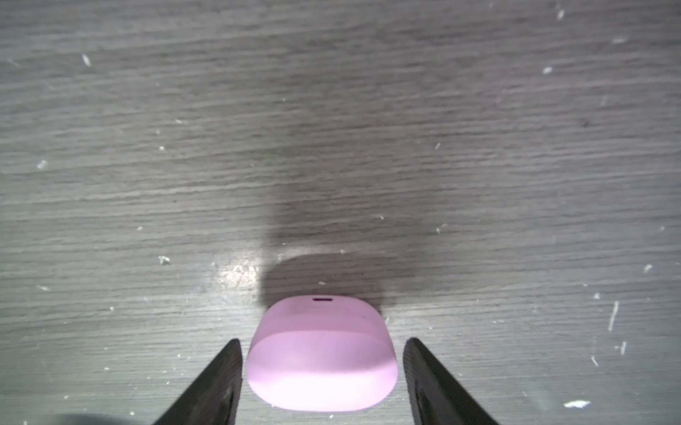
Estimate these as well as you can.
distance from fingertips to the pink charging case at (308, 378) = 0.5 inches
